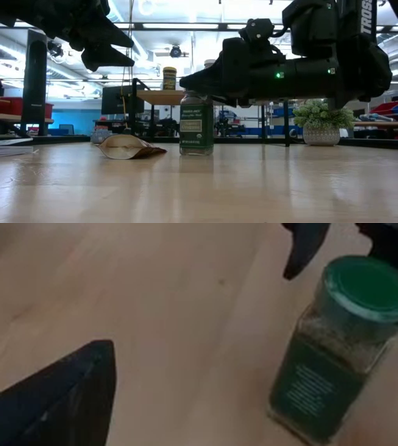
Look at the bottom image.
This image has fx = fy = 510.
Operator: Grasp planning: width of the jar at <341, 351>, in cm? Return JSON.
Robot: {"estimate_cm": 4.2}
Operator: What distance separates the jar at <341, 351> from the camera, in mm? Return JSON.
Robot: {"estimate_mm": 236}
